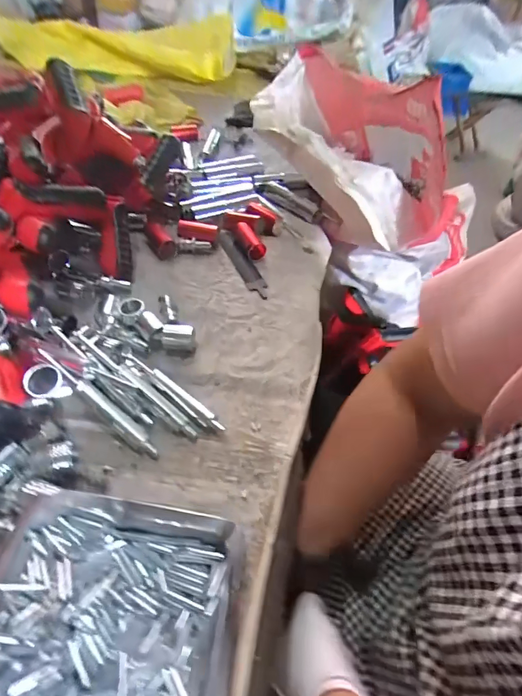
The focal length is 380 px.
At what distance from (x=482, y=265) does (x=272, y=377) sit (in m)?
0.233

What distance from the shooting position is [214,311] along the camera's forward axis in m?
0.497

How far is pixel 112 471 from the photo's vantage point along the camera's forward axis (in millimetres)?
350

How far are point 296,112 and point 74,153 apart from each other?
0.481 m

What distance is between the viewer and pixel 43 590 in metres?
0.266

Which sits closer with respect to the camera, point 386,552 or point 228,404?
point 228,404

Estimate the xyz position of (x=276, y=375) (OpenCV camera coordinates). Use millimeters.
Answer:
(18, 30, 428)

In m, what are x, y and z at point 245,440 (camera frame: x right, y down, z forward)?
(-0.015, 0.089, 0.371)

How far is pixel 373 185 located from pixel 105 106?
58.5 cm

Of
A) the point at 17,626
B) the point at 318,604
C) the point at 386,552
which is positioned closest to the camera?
the point at 17,626

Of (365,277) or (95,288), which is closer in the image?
(95,288)

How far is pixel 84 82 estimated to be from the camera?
0.821 metres

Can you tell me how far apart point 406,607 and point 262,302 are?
14.41 inches

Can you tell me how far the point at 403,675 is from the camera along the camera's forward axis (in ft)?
1.070

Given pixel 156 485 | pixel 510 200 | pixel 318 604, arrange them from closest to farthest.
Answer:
pixel 156 485 → pixel 318 604 → pixel 510 200

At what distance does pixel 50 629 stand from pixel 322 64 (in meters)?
0.839

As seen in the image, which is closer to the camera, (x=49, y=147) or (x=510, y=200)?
(x=49, y=147)

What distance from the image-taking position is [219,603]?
265 millimetres

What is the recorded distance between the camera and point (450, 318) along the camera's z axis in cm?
27.1

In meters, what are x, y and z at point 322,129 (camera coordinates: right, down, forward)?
(0.142, -0.507, 0.888)

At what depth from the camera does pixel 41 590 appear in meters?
0.266

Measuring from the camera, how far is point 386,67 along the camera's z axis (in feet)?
5.881

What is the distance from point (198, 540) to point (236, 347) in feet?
0.731
